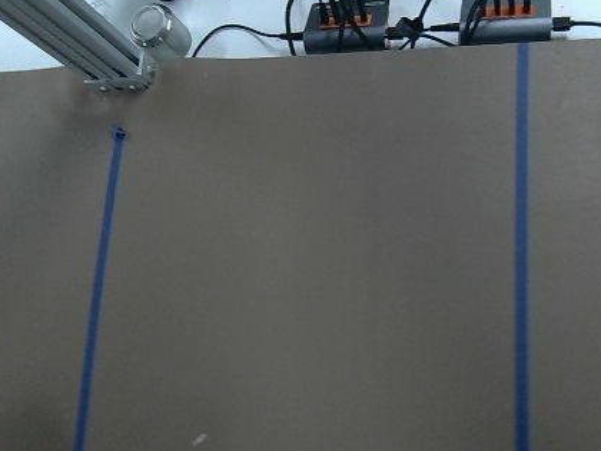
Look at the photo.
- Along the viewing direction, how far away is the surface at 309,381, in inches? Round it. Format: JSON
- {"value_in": 23}
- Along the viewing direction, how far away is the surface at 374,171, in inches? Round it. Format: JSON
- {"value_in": 24}
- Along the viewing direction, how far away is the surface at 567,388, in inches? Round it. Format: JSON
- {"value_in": 20}
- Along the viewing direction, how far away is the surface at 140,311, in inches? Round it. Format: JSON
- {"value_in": 25}
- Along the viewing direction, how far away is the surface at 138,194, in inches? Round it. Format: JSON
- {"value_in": 26}
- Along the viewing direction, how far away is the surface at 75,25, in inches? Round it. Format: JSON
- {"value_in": 23}
